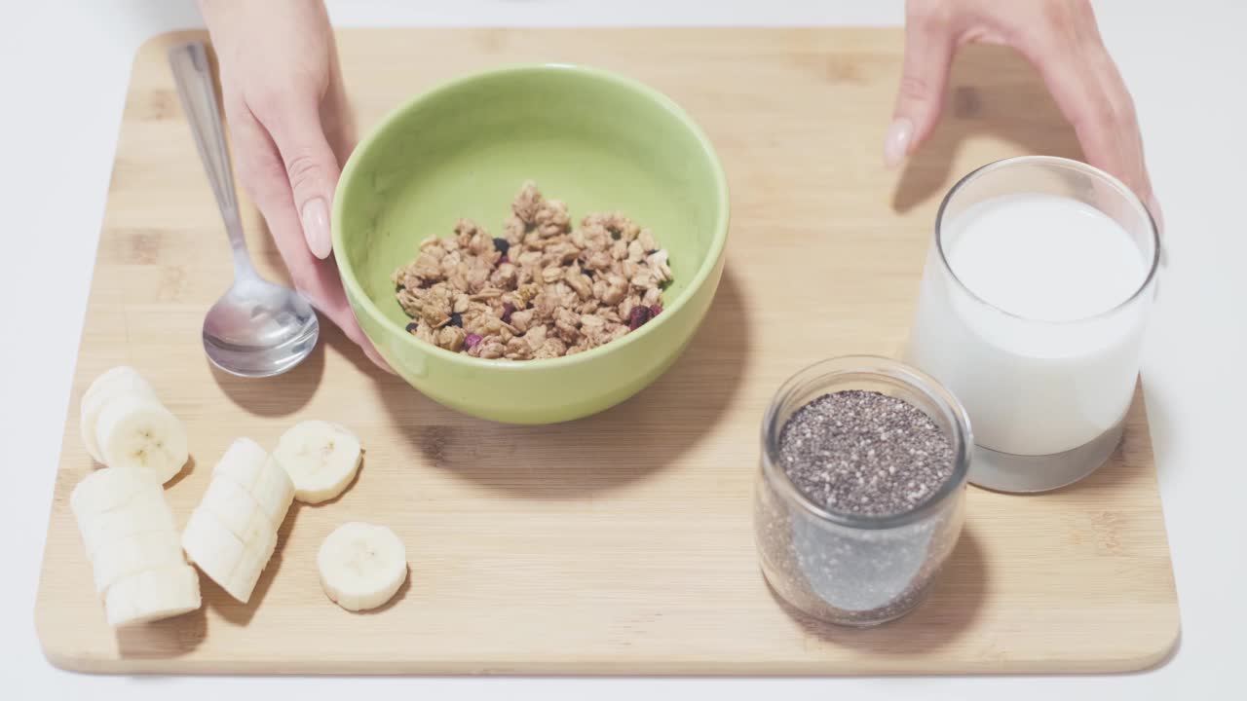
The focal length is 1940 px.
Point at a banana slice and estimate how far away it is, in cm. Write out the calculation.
Position in the image: (126, 519)
Edges: (83, 536), (168, 502)
Span in pixels = sqrt((168 - 83)^2 + (536 - 502)^2) = 92 px
Real span ≈ 3.2 cm
Depth = focal length * real span / span in pixels = 1940 * 3.2 / 92 = 67.5 cm
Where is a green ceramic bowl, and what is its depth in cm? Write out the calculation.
Position in the image: (483, 181)
Edges: (333, 244), (726, 200)
Span in pixels = sqrt((726 - 333)^2 + (244 - 200)^2) = 395 px
Real span ≈ 15.2 cm
Depth = focal length * real span / span in pixels = 1940 * 15.2 / 395 = 74.7 cm
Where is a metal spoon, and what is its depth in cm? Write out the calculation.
Position in the image: (250, 298)
Edges: (183, 44), (271, 373)
Span in pixels = sqrt((271 - 183)^2 + (373 - 44)^2) = 341 px
Real span ≈ 13.2 cm
Depth = focal length * real span / span in pixels = 1940 * 13.2 / 341 = 75.1 cm
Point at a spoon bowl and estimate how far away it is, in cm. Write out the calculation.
Position in the image: (259, 329)
Edges: (204, 336), (319, 322)
Span in pixels = sqrt((319 - 204)^2 + (336 - 322)^2) = 116 px
Real span ≈ 4.4 cm
Depth = focal length * real span / span in pixels = 1940 * 4.4 / 116 = 73.6 cm
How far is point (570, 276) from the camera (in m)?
0.740
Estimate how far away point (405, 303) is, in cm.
73.7
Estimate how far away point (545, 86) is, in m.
0.754
